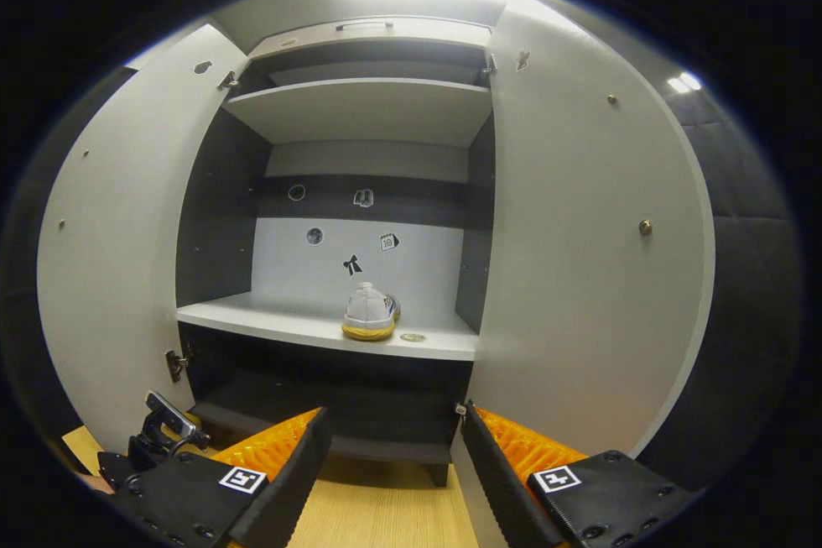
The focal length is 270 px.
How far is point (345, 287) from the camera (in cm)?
58.9
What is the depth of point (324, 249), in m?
0.574
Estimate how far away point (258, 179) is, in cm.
50.9
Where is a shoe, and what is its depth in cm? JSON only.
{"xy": [372, 313], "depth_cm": 32.2}
